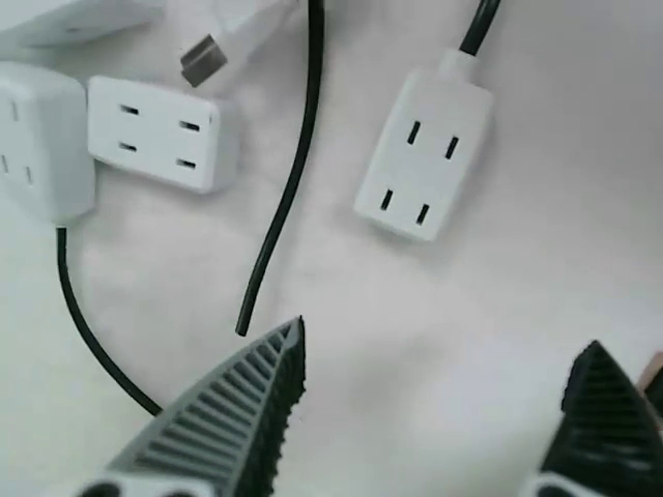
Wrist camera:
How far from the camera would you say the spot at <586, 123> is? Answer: 0.147 m
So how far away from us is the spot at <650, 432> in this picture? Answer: 0.084 m
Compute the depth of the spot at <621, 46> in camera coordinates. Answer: 0.140 m
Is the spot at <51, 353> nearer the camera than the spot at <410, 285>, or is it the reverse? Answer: the spot at <410, 285>
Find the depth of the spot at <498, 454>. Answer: 0.188 m
